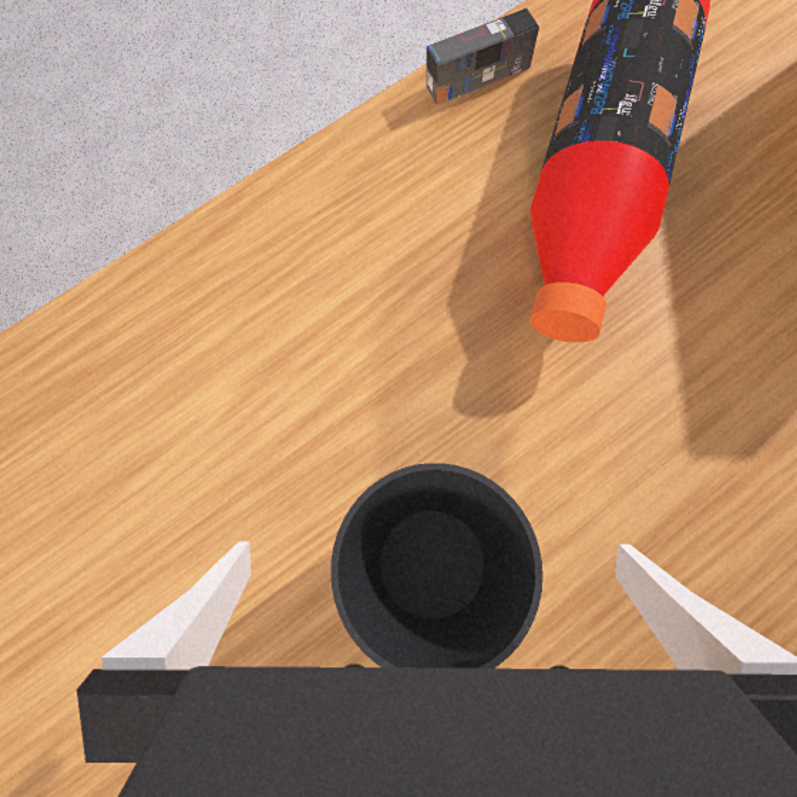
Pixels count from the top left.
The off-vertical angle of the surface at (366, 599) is 11 deg.
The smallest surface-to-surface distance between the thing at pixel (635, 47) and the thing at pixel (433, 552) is 8 cm.
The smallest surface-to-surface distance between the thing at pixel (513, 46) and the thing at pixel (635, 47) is 2 cm.
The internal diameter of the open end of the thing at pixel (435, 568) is 6 cm.
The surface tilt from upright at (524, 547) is 5 deg.
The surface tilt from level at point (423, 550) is 0 deg.
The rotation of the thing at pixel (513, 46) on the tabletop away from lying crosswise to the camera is 24 deg.
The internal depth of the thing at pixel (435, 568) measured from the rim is 6 cm.
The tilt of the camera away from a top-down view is 16 deg.
